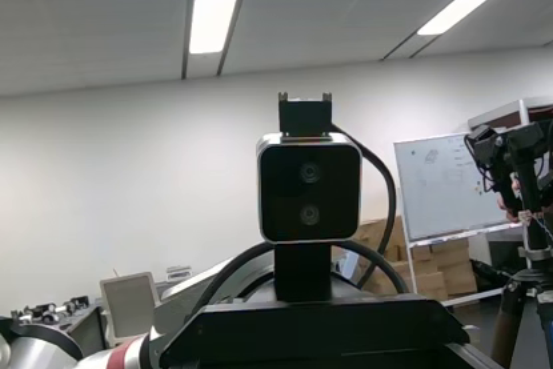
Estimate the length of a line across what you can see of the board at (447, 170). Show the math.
Real size ≈ 90.2 cm
Endpoints: (442, 136), (458, 232)
Size in the image = √((458 - 442)² + (232 - 136)²) = 97 px
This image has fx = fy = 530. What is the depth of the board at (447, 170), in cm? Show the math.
Distance = focal length · real size / size in the image = 530 · 90.2 / 97 = 492.8 cm
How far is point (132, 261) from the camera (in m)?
4.816
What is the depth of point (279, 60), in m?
5.124
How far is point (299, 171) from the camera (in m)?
0.204
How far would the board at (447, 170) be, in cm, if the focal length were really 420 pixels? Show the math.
Distance = focal length · real size / size in the image = 420 · 90.2 / 97 = 390.6 cm
